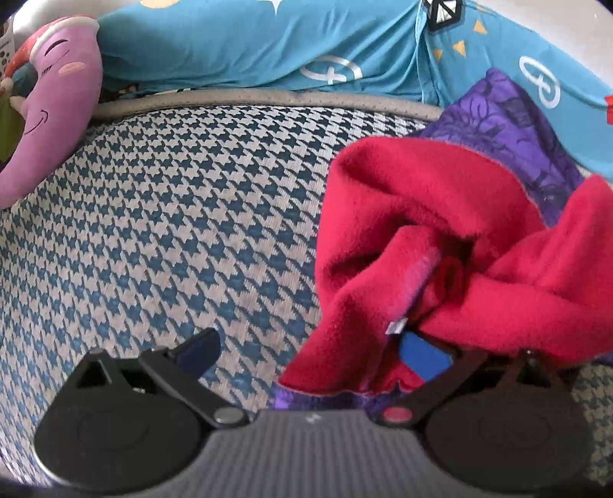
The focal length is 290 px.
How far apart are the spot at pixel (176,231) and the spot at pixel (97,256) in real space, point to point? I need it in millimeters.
Approx. 86mm.
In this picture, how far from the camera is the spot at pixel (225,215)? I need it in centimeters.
Approx. 23.0cm.
